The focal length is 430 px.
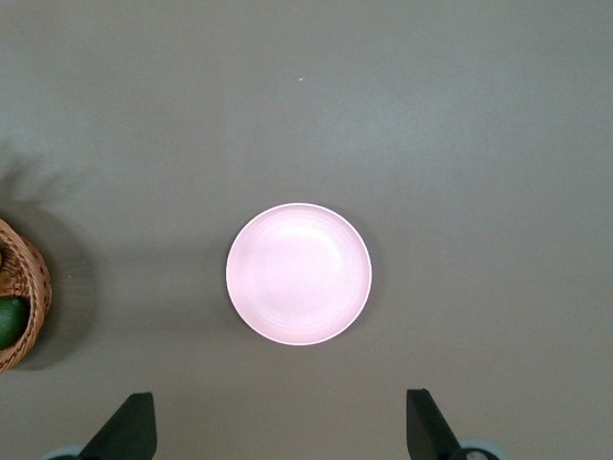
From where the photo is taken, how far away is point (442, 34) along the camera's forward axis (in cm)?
56.1

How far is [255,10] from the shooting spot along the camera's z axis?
0.561 metres

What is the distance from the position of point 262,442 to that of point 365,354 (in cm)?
20.5

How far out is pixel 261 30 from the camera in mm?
563

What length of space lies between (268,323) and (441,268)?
0.254 meters

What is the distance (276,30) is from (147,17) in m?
0.170

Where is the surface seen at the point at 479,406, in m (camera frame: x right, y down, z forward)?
(0.255, 0.261, 0.616)

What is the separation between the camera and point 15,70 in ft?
1.879

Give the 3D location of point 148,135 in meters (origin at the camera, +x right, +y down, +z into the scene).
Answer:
(-0.214, -0.128, 0.580)

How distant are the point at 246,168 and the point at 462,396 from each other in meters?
0.453

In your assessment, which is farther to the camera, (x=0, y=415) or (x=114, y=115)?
(x=0, y=415)

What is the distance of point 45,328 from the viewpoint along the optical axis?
61.0 centimetres

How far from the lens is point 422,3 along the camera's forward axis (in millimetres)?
557

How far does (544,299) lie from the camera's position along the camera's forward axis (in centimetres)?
59.7

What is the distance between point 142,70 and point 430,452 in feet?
1.928

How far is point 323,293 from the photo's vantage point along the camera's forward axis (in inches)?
23.26

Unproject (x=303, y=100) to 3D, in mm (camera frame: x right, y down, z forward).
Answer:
(-3, -171, 572)

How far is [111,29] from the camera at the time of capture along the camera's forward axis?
566 mm

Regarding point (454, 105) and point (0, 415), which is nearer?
point (454, 105)

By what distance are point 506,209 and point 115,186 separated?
53.9 cm

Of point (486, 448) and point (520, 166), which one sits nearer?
point (520, 166)
